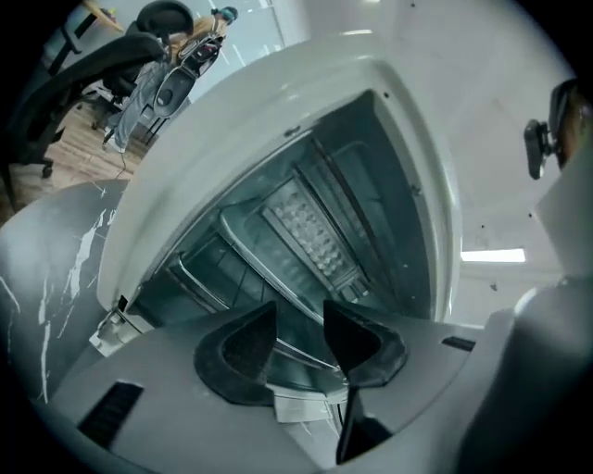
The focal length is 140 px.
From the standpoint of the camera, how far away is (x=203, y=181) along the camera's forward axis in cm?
4.2

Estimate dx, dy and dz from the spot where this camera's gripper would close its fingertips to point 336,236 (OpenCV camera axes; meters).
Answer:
(0.080, -0.050, 0.212)

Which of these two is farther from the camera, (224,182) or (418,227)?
(418,227)

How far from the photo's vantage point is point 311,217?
300 mm

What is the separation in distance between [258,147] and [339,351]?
116 millimetres

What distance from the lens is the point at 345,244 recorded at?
330 mm

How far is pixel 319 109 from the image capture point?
0.138ft

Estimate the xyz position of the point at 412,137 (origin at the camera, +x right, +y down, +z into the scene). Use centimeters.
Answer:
(5.1, -4.4, 4.5)

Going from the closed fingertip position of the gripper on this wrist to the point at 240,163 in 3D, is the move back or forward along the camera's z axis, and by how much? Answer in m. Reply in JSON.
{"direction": "back", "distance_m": 0.066}

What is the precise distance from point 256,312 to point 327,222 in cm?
26.3

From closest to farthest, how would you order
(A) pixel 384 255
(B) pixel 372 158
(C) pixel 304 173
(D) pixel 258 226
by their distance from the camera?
(B) pixel 372 158 < (A) pixel 384 255 < (C) pixel 304 173 < (D) pixel 258 226

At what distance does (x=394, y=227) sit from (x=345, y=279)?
0.949ft

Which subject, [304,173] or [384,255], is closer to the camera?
[384,255]

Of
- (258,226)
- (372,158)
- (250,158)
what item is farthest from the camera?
(258,226)

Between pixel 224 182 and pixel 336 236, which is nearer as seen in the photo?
pixel 224 182

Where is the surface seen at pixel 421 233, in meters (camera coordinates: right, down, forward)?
(0.081, -0.001, 0.076)

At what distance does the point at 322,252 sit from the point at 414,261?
0.777 feet

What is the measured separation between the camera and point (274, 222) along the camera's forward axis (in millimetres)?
292

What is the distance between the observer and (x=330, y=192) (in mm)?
231

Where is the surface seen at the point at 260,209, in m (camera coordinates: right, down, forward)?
(-0.078, -0.052, 0.275)

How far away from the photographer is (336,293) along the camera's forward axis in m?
0.34

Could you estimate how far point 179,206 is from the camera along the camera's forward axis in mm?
43

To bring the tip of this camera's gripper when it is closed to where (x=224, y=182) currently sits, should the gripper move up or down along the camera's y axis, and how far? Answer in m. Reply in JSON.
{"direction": "up", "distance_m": 0.073}

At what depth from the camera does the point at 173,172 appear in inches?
1.41

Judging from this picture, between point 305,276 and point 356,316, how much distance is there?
0.955 ft

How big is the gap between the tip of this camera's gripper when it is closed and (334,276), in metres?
0.27
